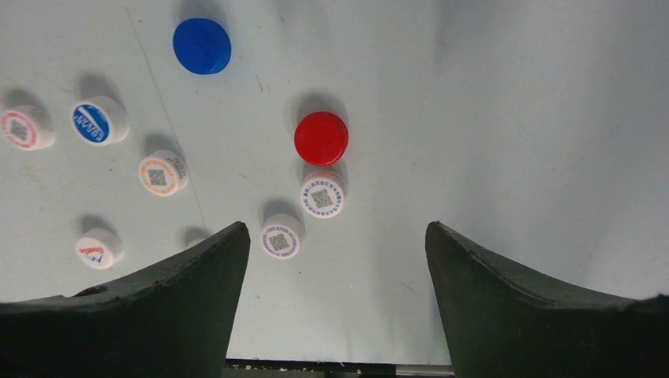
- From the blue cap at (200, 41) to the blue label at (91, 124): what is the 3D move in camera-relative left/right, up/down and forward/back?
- 7.8 cm left, then 4.1 cm down, then 2.4 cm forward
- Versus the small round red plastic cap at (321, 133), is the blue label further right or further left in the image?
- left
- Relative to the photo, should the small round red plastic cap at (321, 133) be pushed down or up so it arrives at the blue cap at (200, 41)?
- up
